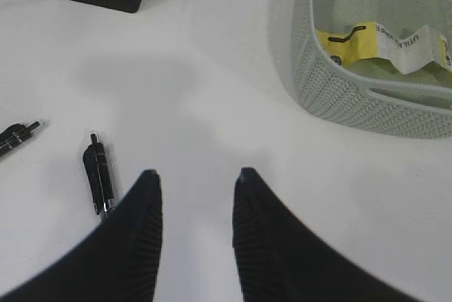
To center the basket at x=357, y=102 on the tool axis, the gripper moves 105 millimeters right and 32 millimeters down.
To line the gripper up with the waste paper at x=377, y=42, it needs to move 146 millimeters right.
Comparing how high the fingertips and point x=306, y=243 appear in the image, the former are higher.
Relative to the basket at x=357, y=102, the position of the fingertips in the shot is lower.
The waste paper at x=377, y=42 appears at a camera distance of 308 millimeters.
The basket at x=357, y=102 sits 249 millimeters from the camera.
